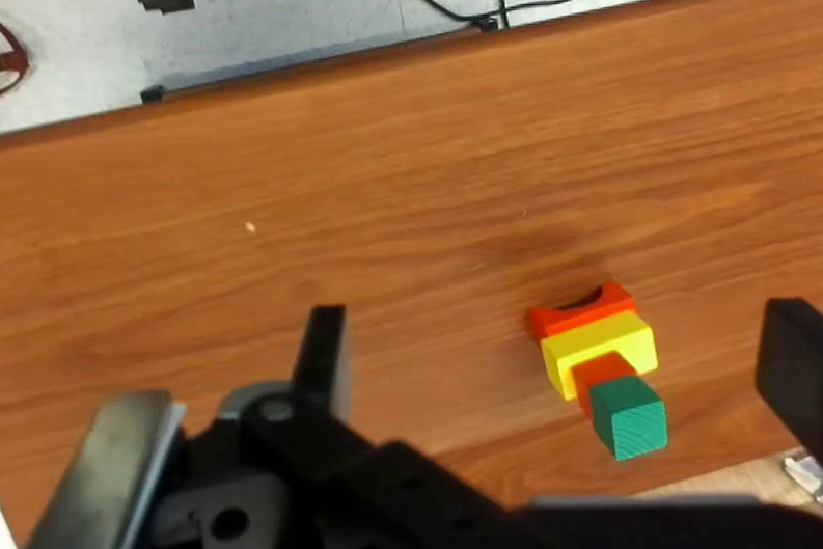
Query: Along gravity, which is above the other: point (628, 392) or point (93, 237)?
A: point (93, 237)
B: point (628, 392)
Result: B
